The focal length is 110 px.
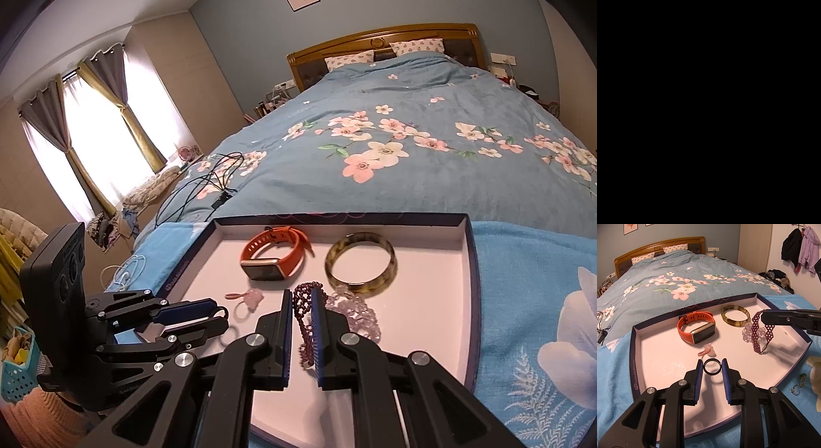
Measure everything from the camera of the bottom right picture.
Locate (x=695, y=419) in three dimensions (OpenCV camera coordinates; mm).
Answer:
(-16, 100, 97)

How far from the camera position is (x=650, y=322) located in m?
0.173

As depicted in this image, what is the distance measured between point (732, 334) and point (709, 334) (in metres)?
0.042

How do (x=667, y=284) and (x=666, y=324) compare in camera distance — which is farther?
(x=667, y=284)

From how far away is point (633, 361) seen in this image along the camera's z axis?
0.121 metres

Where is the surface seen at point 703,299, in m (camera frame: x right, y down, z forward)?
(-0.023, -0.139, 0.391)

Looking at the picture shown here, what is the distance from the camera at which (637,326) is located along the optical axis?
0.163m

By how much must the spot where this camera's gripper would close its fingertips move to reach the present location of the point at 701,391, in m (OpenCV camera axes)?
(-0.013, 0.037, -0.008)

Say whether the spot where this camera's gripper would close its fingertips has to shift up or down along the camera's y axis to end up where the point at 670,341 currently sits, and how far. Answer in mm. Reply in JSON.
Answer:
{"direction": "up", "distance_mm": 25}

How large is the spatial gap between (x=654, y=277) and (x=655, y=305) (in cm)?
39.0

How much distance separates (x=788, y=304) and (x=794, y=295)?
0.514 feet

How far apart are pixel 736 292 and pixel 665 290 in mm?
319

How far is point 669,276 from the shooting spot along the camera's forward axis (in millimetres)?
605

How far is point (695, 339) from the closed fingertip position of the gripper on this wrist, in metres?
0.048

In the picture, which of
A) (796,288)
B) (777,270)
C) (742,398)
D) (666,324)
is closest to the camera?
(742,398)

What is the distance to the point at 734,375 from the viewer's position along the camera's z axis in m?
0.091

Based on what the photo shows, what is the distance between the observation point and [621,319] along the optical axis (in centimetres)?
30.3

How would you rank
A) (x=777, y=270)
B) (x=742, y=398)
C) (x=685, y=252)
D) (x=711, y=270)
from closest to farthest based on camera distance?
1. (x=742, y=398)
2. (x=711, y=270)
3. (x=777, y=270)
4. (x=685, y=252)

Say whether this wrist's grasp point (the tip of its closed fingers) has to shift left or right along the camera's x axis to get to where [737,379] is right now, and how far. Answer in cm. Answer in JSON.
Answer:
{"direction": "right", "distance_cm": 2.2}

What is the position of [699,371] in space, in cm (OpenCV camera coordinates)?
(-0.9, 3.5, 9.9)

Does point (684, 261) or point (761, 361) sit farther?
point (684, 261)

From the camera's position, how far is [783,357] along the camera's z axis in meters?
0.152

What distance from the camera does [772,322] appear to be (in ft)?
0.399

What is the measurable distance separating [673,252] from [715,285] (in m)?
1.456

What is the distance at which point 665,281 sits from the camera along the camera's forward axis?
48.4 centimetres

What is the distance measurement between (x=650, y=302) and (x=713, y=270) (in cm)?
68.8

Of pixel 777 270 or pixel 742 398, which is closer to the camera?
pixel 742 398
